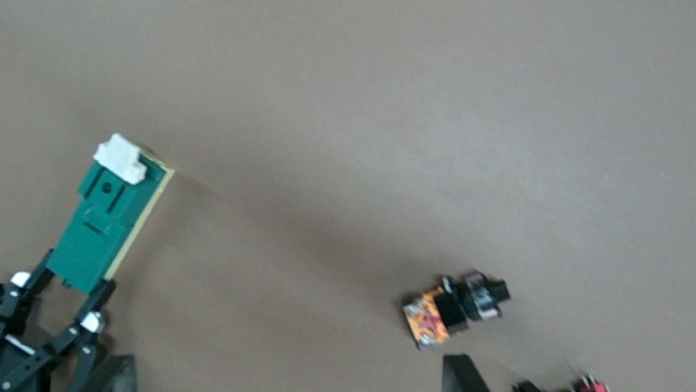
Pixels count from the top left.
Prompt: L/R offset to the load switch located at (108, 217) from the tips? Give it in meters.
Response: That's 0.154 m to the left.

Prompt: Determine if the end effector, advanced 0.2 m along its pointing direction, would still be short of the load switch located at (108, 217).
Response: yes

